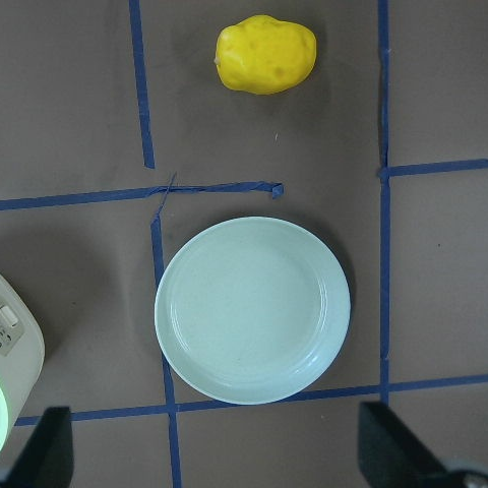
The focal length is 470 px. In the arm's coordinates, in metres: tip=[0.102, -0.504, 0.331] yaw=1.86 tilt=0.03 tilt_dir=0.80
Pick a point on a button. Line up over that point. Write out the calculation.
Button: at (6, 310)
Going straight down, the gripper lands at: (184, 263)
Error right in the picture ≈ -0.162 m
Error up in the picture ≈ -0.031 m
Picture right, in the arm's axes = (cos(yaw), sin(yaw)) = (cos(1.86), sin(1.86)) = (-0.285, 0.958)
Picture up, in the arm's axes = (-sin(yaw), cos(yaw)) = (-0.958, -0.285)
Move = error right · picture right + error up · picture up = -0.162 · (-0.285, 0.958) + (-0.031) · (-0.958, -0.285) = (0.076, -0.146) m
Target = tip + move = (0.102, -0.504) + (0.076, -0.146) = (0.178, -0.650) m
Distance to move = √(0.076² + (-0.146)²) = 0.165 m
Lined up before moving (within 0.02 m)? 0.165 ≥ 0.02, so no
